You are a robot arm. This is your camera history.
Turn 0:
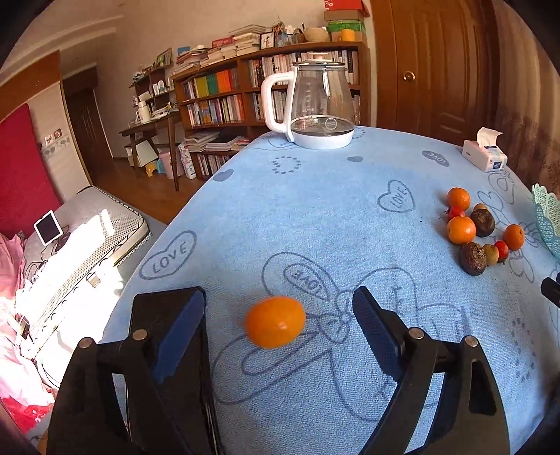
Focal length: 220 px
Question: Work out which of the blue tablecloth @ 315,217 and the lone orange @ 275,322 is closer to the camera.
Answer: the lone orange

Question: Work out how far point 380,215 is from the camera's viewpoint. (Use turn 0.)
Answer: 0.246 metres

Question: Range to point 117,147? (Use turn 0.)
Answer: 3.236 metres

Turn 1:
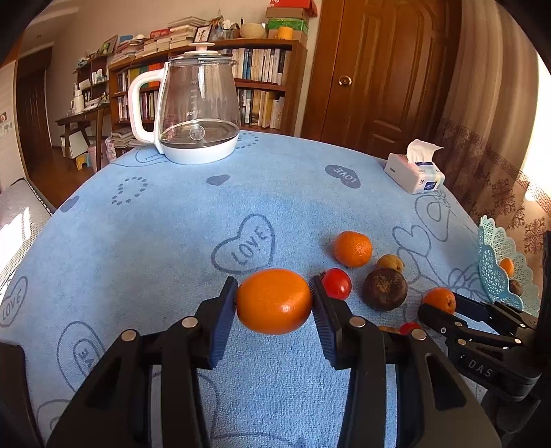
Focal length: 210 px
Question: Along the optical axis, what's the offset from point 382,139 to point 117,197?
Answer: -0.851 metres

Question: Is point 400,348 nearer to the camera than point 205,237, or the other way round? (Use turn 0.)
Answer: point 400,348

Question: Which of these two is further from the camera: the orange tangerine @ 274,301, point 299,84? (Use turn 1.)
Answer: point 299,84

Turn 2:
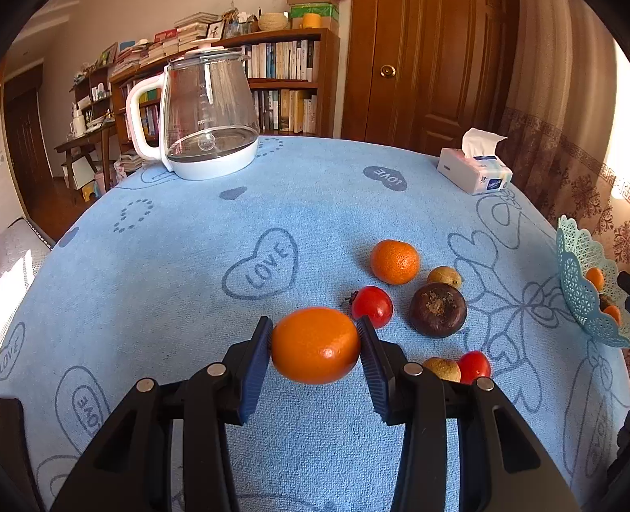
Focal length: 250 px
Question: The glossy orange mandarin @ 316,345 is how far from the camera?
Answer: 0.095 metres

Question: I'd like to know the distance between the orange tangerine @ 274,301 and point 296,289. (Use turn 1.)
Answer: 0.013 metres

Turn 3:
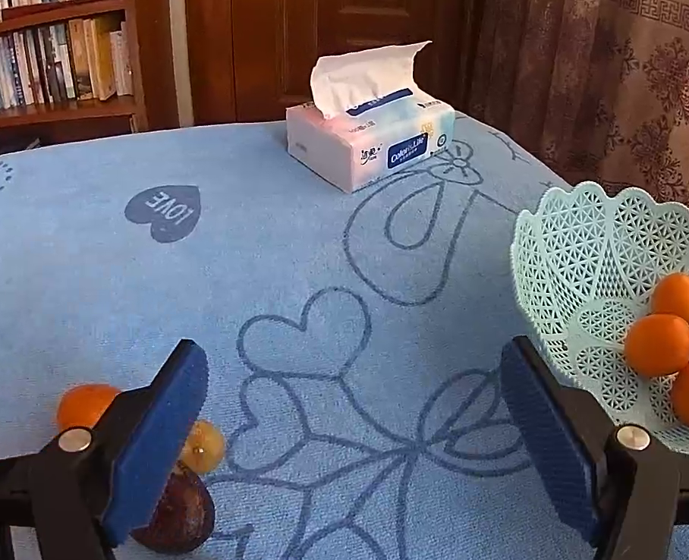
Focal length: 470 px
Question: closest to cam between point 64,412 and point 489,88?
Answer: point 64,412

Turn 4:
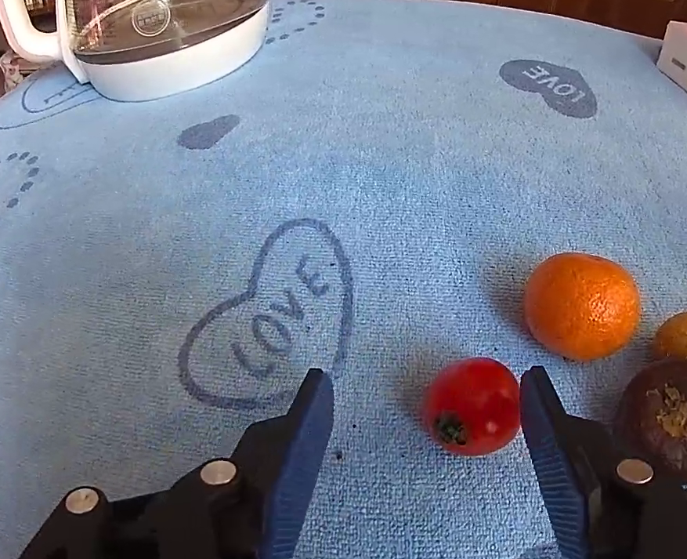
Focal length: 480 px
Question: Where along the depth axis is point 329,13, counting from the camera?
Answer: 0.347 metres

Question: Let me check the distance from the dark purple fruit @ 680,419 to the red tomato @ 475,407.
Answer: 0.064 metres

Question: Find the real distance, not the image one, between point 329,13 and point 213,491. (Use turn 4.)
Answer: 0.368 metres

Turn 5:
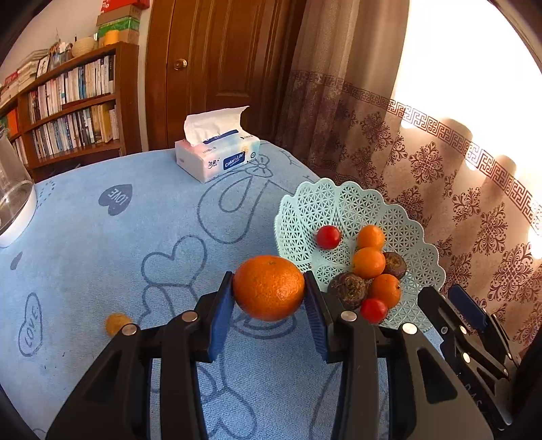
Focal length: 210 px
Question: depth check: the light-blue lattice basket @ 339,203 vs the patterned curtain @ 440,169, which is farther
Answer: the patterned curtain

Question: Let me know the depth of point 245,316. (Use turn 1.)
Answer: 0.099 metres

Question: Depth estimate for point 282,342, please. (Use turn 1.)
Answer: 0.142 metres

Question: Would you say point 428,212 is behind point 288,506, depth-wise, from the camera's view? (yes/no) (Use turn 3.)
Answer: yes

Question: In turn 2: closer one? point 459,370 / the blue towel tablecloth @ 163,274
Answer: point 459,370

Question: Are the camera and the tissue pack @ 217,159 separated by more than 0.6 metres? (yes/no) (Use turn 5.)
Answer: no

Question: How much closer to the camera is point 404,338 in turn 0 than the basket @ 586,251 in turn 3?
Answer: 0.219 metres

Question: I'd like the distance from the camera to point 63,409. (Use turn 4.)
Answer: 0.145 metres

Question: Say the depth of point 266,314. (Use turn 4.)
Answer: 0.169 metres

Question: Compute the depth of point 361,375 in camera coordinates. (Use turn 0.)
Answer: 0.119 metres

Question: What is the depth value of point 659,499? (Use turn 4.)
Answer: 0.060 metres

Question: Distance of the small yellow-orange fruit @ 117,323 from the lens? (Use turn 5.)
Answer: 0.123 metres

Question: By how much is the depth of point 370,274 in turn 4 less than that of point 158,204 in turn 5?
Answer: 0.079 metres

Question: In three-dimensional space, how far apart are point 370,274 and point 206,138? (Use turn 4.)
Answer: 0.123 metres

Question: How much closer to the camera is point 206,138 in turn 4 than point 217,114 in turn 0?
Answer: 1.322 metres

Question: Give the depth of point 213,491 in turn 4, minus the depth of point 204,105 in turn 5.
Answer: -0.917 metres

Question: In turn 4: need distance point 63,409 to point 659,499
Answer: 0.172 metres

